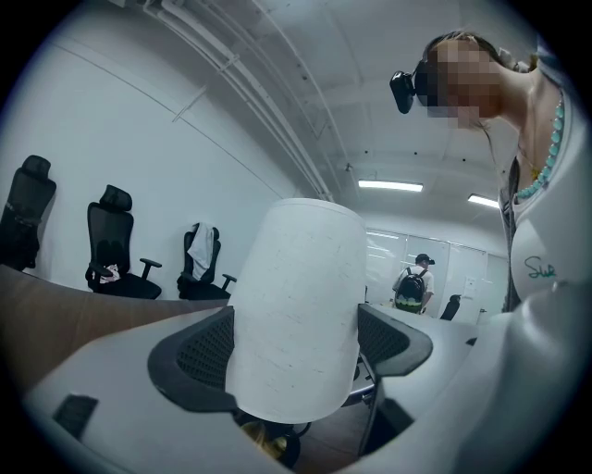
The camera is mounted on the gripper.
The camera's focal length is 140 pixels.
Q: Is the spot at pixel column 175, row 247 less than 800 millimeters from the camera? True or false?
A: false
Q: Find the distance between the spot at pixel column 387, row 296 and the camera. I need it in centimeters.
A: about 288.6 centimeters
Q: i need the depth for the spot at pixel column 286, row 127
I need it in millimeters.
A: about 1665 millimeters
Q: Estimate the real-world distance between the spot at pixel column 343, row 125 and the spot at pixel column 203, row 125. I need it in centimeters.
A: about 245.8 centimeters
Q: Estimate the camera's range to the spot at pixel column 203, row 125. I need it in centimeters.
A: about 127.3 centimeters
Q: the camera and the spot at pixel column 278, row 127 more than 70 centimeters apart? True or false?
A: true
